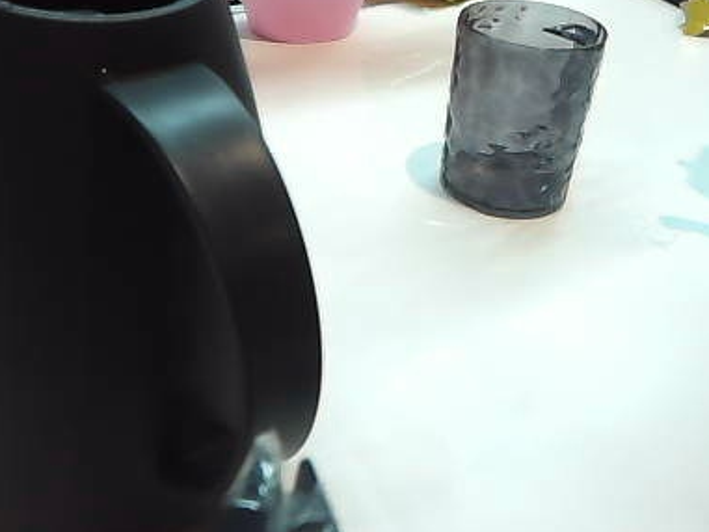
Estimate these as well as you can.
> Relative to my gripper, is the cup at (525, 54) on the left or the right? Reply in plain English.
Measured against the claw, the cup at (525, 54) lies right.
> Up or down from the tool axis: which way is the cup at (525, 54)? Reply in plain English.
In the tool frame, pointing straight at the cup at (525, 54) requires the gripper to move down.
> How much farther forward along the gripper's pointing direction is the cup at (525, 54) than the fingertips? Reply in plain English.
The approach depth from the fingertips to the cup at (525, 54) is about 0.319 m.
